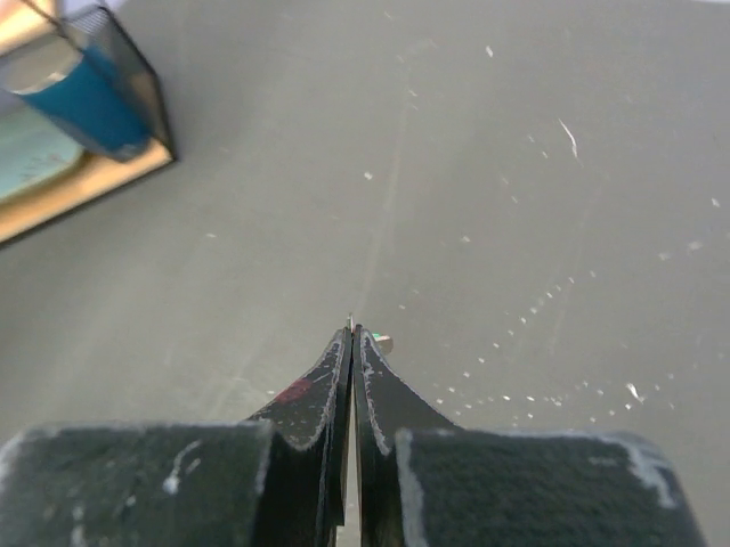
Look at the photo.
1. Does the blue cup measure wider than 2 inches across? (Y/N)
Y
